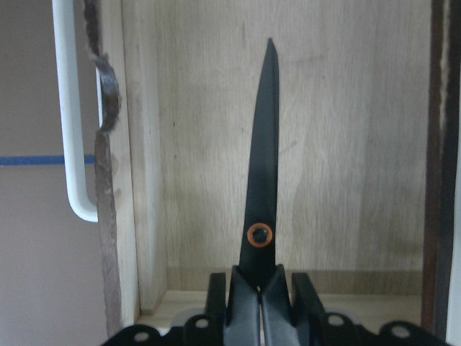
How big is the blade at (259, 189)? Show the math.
True span: about 9.6 cm
Edge pixels: (256, 285), (263, 63)
Span in the image = sqrt((263 - 256)^2 + (285 - 63)^2) = 222 px
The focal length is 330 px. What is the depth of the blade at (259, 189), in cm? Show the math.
Depth = focal length * true span / span in the image = 330 * 9.6 / 222 = 14.3 cm
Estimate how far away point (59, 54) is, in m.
0.218
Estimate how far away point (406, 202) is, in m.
0.253
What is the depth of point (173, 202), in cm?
26.5
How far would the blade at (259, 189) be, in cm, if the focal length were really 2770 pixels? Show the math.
Depth = focal length * true span / span in the image = 2770 * 9.6 / 222 = 119.8 cm
